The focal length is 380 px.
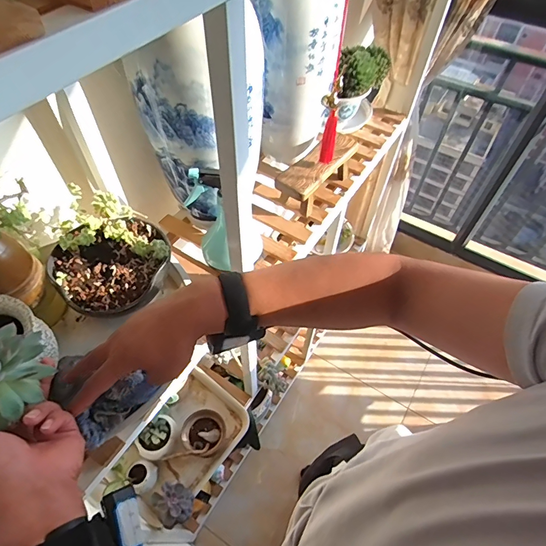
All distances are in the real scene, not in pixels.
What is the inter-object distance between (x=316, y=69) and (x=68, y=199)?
1.707 ft

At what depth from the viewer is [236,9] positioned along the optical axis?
0.976 ft

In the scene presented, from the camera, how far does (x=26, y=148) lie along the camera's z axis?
55.2 centimetres

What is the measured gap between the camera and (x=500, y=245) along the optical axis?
5.853 ft

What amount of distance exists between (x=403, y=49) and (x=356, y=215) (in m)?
0.66

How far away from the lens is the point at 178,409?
1.03 m

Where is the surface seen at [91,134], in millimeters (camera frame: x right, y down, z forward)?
(-266, -203, 557)

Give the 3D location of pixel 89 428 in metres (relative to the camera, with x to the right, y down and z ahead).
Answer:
(-0.210, 0.177, 0.434)

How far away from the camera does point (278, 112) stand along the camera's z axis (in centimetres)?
81.4

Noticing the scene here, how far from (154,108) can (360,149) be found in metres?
0.59

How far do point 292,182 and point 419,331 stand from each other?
1.523 ft

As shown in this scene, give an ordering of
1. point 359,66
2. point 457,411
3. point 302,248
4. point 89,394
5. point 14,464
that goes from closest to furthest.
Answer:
point 14,464, point 89,394, point 302,248, point 359,66, point 457,411

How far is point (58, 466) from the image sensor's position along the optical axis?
1.142ft

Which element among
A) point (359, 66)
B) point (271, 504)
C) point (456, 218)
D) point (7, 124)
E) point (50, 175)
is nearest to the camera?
point (7, 124)

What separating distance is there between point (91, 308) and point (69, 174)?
0.25 meters

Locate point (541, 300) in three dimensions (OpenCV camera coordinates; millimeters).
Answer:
(209, 21, 297)

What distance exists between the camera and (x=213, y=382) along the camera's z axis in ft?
3.42

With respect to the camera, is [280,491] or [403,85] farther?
[280,491]

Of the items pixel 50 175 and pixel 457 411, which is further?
pixel 457 411

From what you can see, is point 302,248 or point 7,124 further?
point 302,248

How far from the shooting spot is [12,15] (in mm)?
180

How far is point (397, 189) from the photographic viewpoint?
5.242 feet

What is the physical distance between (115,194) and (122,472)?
64.5cm
